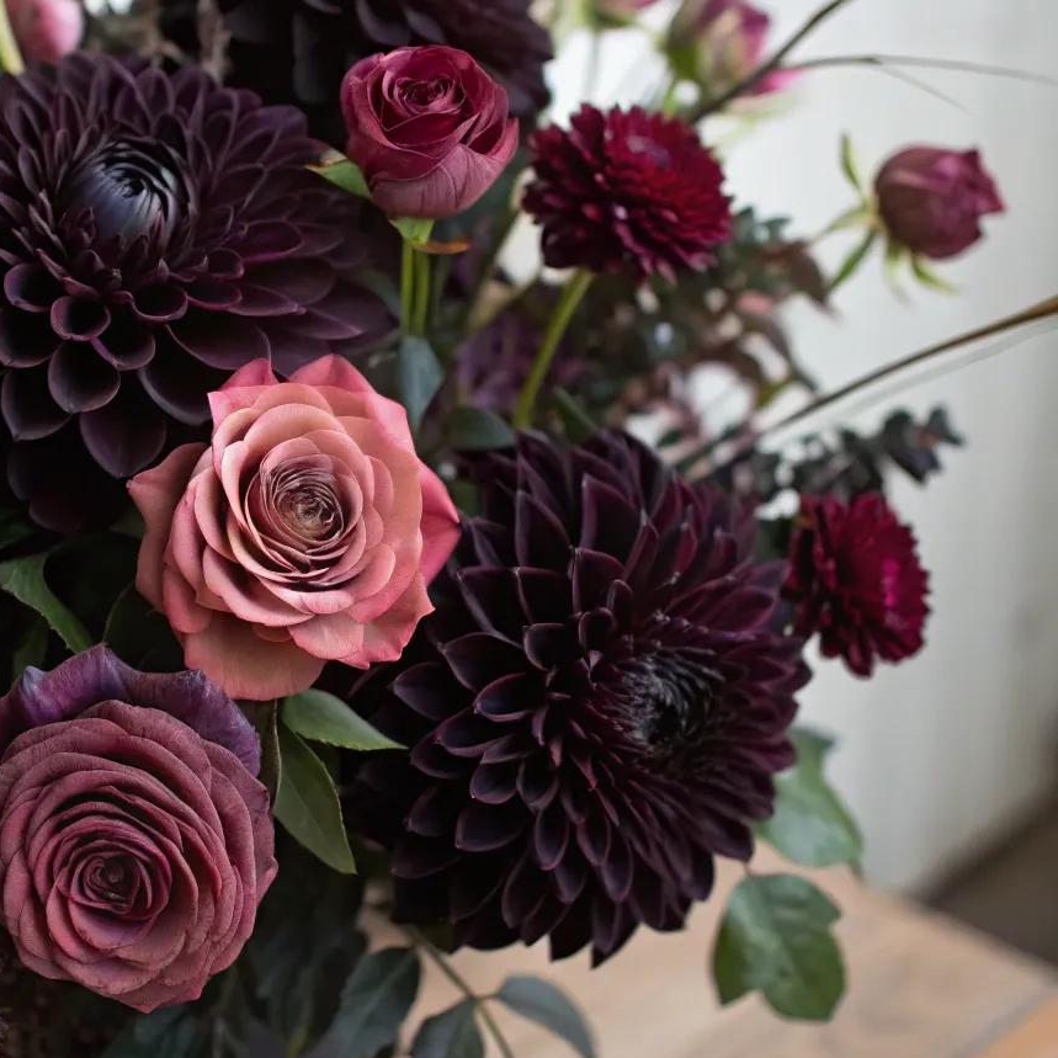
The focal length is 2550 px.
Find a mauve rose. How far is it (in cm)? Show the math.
Position in the image: (117, 828)
Edge pixels: (48, 673), (192, 998)
Apparent size = √((192 - 48)² + (998 - 673)²) = 355 px
Actual size ≈ 8.6 cm
Distance from the camera = focal length · actual size / apparent size = 2550 · 8.6 / 355 = 61.8 cm
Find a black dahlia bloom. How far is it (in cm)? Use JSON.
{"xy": [94, 270], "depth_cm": 65.2}
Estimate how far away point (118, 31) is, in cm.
82.8
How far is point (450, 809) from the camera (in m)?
0.67
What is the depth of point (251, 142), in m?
0.69
